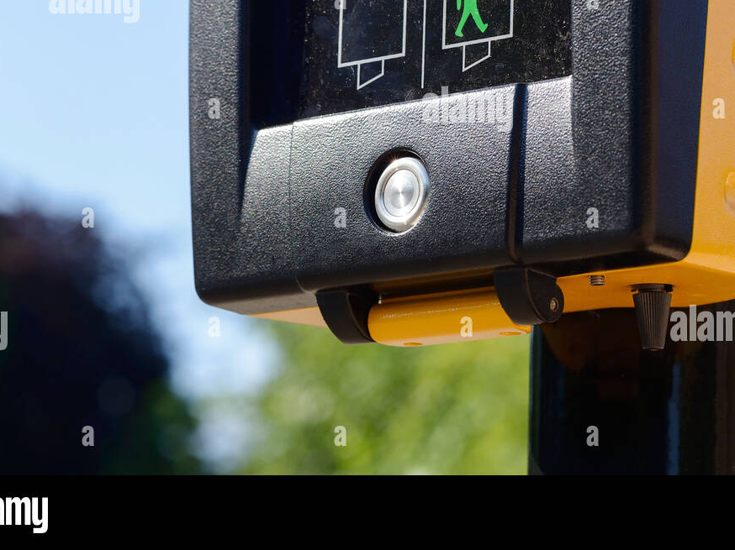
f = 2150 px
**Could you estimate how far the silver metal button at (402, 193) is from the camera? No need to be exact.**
The camera is 71 cm from the silver metal button at (402, 193).

